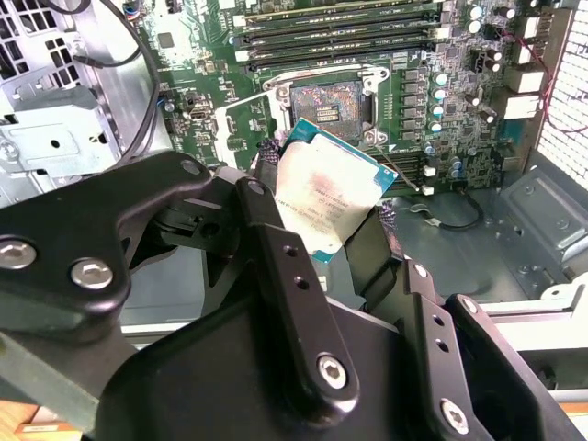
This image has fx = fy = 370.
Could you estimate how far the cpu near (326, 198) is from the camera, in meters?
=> 0.144
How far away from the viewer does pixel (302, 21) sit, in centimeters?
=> 27.0
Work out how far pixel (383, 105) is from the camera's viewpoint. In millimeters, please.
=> 307
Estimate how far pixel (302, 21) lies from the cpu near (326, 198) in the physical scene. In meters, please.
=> 0.188
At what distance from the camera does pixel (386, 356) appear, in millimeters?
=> 79
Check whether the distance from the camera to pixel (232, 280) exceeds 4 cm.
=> Yes.
